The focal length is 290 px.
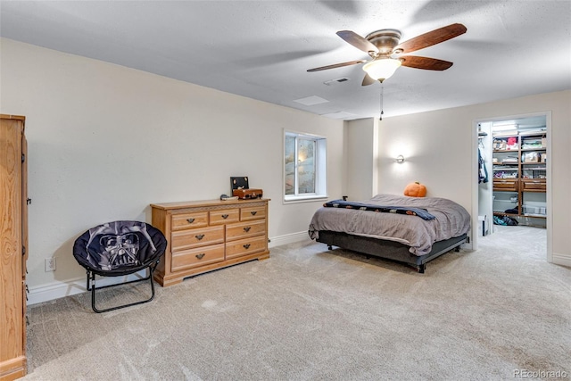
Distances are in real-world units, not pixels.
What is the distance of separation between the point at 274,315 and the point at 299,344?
462mm

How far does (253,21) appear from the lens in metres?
2.16

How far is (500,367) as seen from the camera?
1.78 m

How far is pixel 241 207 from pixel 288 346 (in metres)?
2.06

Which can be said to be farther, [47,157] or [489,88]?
[489,88]

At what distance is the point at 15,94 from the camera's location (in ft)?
8.31

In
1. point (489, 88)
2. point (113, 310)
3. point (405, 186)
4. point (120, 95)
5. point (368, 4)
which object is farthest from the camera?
point (405, 186)

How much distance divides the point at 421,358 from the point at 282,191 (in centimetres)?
332

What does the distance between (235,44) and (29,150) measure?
208 centimetres

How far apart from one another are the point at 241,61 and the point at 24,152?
6.42 feet

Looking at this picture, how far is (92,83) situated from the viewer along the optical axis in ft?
9.56

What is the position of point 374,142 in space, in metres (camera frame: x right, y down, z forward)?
(1.75, -0.95, 5.70)

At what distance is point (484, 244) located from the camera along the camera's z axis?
4.93m

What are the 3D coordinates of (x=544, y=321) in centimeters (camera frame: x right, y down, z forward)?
(208, 105, 232)

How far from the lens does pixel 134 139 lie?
319cm

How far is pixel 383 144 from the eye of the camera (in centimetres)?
573

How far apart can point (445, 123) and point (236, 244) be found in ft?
13.0

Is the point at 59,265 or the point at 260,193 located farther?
the point at 260,193

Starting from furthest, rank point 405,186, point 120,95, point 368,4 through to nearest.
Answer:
point 405,186 > point 120,95 > point 368,4

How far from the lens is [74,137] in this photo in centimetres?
282

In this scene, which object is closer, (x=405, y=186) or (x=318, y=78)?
(x=318, y=78)

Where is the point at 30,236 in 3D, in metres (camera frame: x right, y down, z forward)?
(-2.31, 0.41, 2.62)

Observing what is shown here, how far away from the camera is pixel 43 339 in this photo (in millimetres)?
2064
